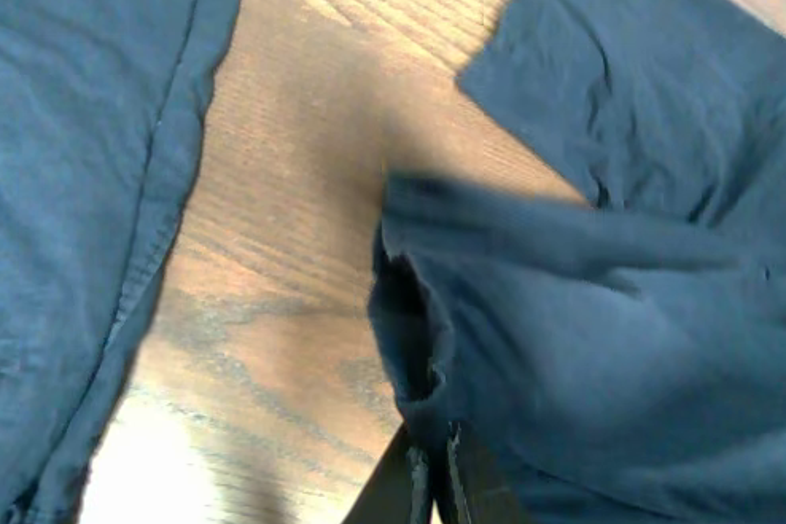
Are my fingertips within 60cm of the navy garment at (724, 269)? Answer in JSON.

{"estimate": true}

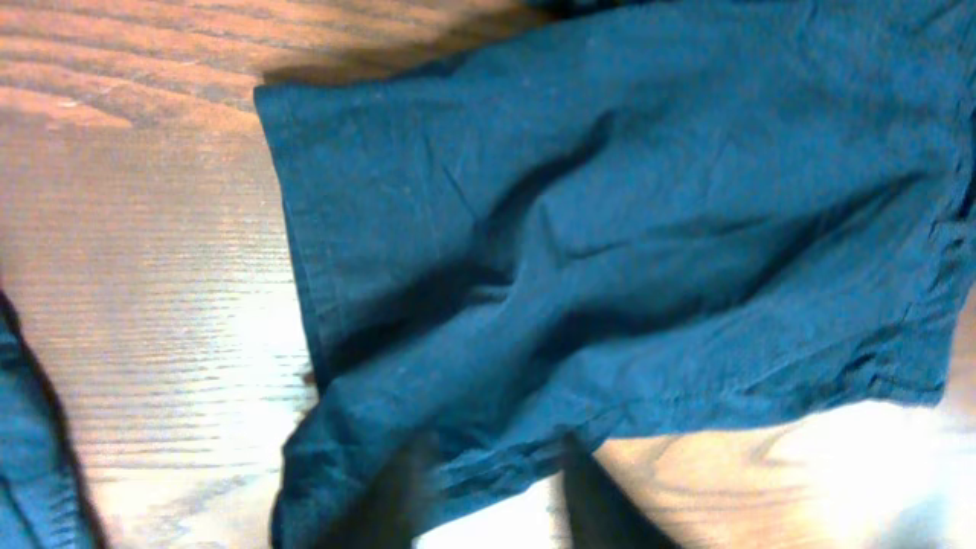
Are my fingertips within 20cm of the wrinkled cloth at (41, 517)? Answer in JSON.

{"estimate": false}

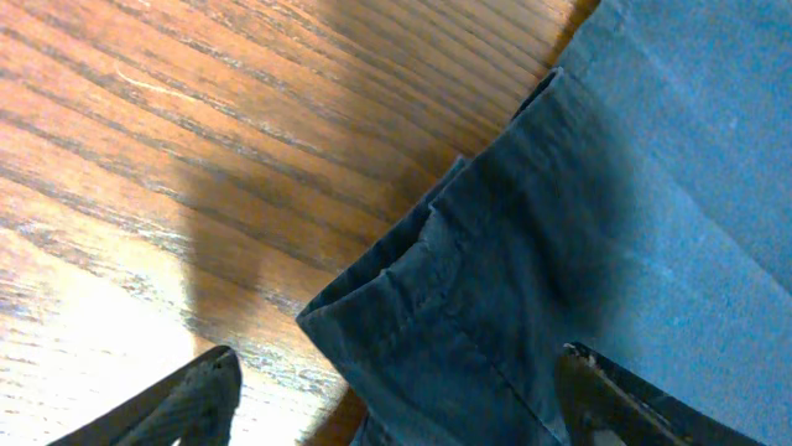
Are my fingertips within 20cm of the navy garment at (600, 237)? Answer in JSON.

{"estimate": true}

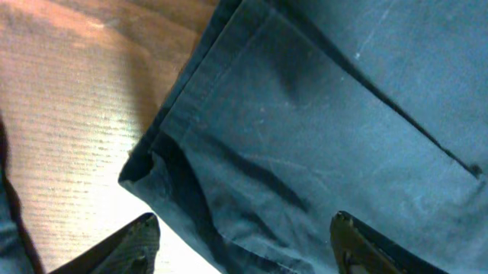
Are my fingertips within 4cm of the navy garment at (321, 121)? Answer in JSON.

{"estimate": false}

